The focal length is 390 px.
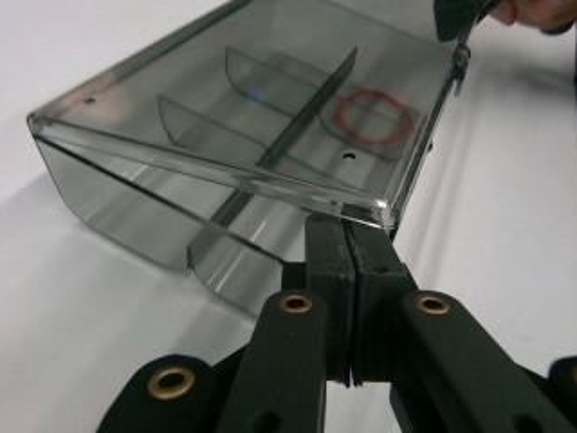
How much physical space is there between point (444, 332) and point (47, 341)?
13.5cm

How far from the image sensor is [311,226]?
102 millimetres

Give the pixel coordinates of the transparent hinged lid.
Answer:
(283, 116)

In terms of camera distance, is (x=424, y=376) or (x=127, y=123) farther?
(x=127, y=123)

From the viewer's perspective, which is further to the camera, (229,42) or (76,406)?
(229,42)

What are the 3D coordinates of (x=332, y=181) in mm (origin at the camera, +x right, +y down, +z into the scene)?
(23, -19, 206)

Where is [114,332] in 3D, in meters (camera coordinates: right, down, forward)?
(-0.063, 0.042, 0.143)

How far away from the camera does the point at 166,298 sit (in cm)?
15.5

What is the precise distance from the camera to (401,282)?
0.252 ft

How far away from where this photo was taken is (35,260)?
15.5 cm

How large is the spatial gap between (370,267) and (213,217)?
111 millimetres

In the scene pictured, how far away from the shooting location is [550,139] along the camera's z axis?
10.64 inches

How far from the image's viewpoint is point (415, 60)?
0.766 feet

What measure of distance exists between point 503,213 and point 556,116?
0.136m

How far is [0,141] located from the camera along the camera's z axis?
189 millimetres

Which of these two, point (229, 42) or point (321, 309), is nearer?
point (321, 309)

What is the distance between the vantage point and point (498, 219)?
0.213 meters

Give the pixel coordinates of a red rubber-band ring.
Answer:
(374, 114)

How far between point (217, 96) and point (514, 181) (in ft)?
0.617
